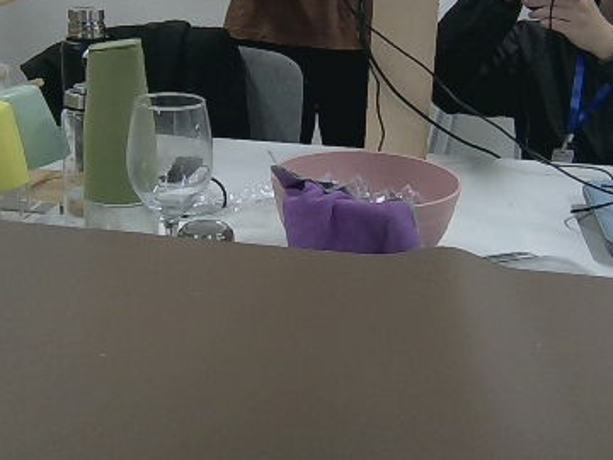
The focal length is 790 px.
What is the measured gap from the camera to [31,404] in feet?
1.342

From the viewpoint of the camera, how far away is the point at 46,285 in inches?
21.11

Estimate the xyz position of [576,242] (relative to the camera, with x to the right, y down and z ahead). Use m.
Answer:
(0.317, 0.015, 0.935)

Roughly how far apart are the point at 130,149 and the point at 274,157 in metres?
0.570

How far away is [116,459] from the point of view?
0.372 meters

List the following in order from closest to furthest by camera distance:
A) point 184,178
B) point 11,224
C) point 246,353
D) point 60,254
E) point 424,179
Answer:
point 246,353 → point 60,254 → point 11,224 → point 184,178 → point 424,179

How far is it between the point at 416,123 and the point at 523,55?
14.70 inches

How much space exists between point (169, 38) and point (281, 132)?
26.0 centimetres

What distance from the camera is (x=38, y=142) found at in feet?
2.787

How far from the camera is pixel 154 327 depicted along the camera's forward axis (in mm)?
489

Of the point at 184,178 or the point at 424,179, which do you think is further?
the point at 424,179

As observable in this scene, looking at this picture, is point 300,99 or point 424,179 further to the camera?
point 300,99

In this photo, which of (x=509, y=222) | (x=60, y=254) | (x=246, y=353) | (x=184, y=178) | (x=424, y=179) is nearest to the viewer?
(x=246, y=353)

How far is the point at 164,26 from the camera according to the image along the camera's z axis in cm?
142.3

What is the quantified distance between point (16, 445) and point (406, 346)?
0.223 meters

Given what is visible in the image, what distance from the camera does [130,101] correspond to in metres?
0.715

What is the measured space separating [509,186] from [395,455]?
808 mm

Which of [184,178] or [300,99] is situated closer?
[184,178]

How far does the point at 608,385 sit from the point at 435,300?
5.05 inches

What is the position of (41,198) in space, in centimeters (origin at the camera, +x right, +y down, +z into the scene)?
(-32.4, -3.9, 96.5)

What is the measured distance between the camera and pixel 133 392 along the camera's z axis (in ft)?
1.386

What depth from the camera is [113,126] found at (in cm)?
71.5

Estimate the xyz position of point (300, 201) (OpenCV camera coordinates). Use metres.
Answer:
(-0.006, -0.026, 0.730)
